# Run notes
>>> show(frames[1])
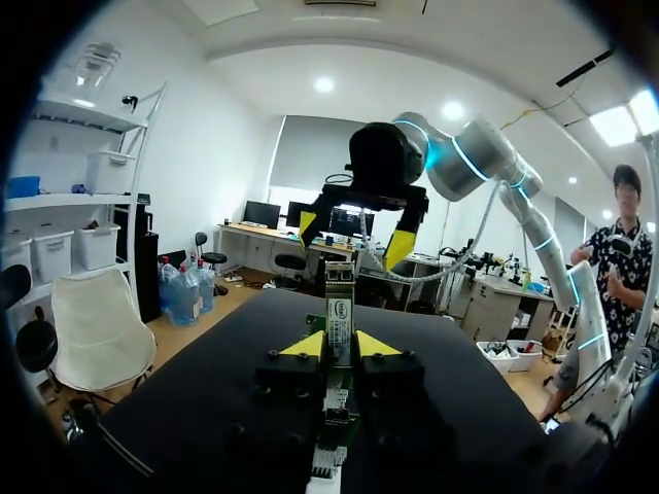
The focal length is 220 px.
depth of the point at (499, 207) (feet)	8.7
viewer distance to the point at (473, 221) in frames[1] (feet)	9.2
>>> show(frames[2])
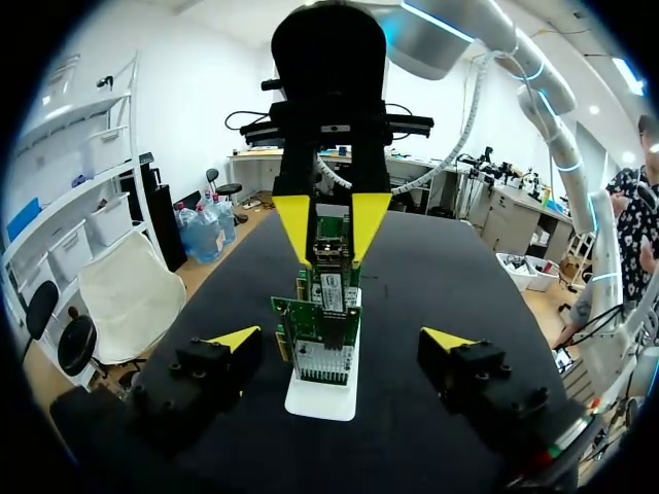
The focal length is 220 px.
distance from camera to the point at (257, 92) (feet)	8.2
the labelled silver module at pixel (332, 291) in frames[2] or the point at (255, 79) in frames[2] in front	labelled silver module at pixel (332, 291) in frames[2]
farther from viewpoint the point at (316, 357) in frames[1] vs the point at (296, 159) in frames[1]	point at (296, 159) in frames[1]
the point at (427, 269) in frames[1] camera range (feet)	9.0
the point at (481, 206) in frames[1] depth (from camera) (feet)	9.0
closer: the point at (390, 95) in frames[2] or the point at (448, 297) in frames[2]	point at (448, 297) in frames[2]
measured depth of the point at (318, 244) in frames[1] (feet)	7.9
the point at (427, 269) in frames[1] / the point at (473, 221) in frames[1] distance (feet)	3.5
